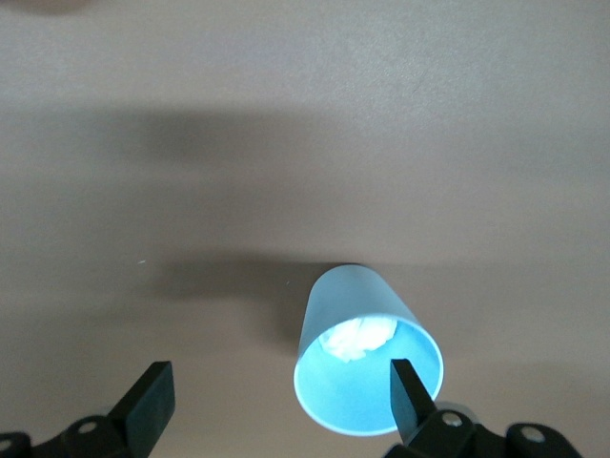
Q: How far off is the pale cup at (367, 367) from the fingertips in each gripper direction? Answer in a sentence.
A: Travel 0.050 meters right, 0.035 meters down and 0.066 meters forward.
